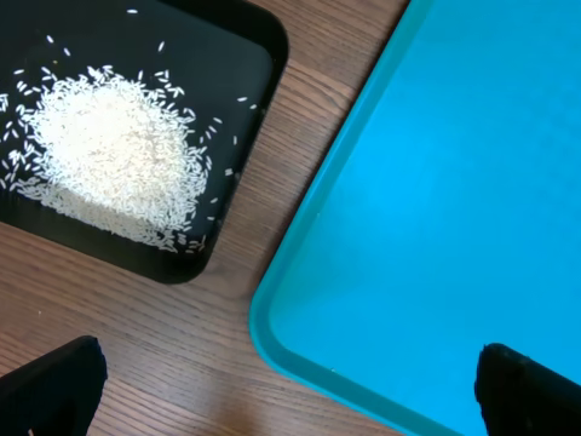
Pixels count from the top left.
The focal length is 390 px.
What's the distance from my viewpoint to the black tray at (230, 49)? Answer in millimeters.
Looks like 282 mm.
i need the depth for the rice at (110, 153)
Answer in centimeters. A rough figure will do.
Depth: 29 cm.
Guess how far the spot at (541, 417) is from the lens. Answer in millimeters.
72 mm, roughly.
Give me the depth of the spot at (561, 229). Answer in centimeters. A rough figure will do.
31 cm.
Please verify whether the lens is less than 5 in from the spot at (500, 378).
yes
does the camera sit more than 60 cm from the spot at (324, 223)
no
